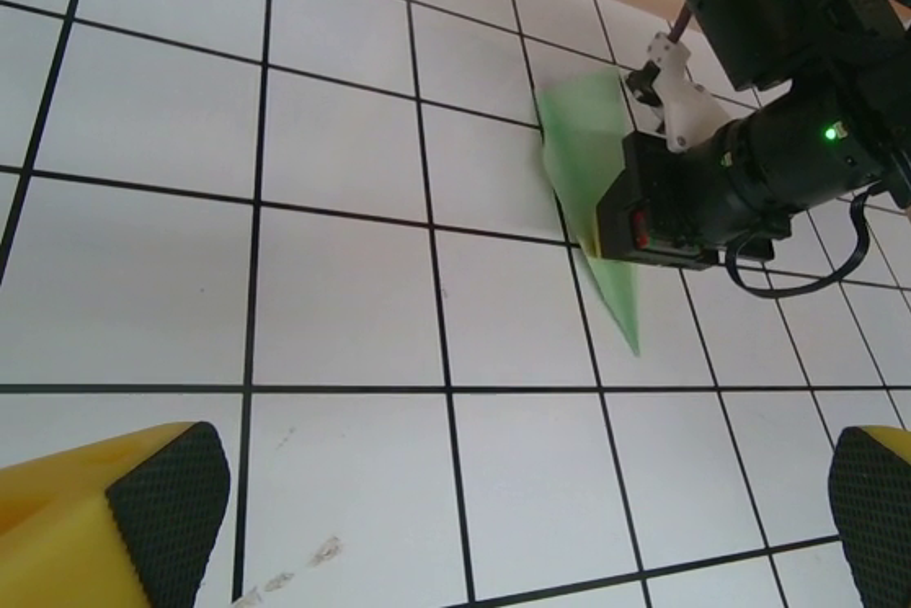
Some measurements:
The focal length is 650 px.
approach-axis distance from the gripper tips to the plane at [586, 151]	15.7in
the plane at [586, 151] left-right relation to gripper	right
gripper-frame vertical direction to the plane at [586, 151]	down
